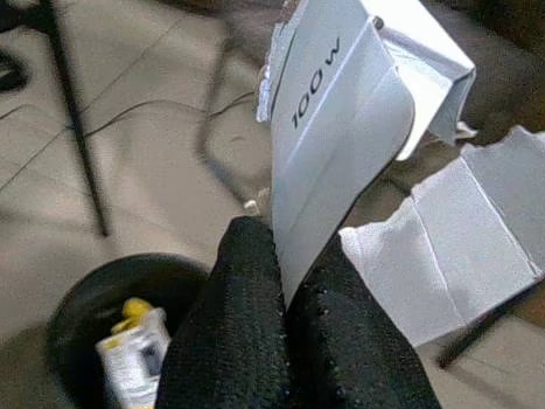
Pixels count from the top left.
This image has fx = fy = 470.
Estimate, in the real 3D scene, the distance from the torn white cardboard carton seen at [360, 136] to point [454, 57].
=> 1.9 centimeters
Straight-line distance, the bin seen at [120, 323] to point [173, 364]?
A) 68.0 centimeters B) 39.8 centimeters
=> A
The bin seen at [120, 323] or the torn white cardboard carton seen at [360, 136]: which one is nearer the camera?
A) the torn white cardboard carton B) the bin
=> A
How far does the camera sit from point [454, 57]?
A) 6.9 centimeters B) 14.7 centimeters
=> A
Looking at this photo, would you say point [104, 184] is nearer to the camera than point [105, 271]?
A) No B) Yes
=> A
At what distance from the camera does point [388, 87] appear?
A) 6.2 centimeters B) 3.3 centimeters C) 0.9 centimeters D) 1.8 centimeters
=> A
